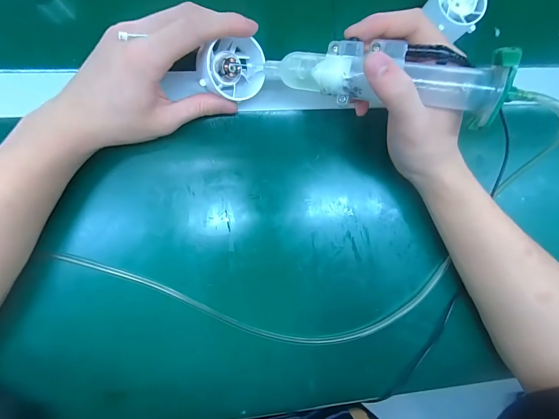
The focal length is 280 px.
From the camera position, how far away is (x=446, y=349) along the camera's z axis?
11.61 inches

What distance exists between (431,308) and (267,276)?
17.5 centimetres

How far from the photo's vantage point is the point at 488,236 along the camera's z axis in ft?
0.775

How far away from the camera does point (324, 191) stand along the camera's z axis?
276 mm

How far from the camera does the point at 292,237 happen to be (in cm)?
28.0

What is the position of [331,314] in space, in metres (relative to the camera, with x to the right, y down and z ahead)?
(0.052, 0.106, 0.276)

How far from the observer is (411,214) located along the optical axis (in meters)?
0.284

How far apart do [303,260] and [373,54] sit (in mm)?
185

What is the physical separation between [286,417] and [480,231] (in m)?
0.254

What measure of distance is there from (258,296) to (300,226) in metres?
0.081

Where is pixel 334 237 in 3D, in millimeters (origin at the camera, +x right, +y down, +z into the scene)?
(55, 28, 277)

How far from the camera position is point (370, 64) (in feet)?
0.583

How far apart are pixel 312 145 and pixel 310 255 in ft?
0.360

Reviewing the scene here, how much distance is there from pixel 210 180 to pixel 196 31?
12.1 cm

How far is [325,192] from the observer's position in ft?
0.906

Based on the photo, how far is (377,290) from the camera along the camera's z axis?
28.2 cm

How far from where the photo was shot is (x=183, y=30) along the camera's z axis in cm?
19.6

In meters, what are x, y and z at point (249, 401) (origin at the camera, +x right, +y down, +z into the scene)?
(-0.030, 0.190, 0.271)
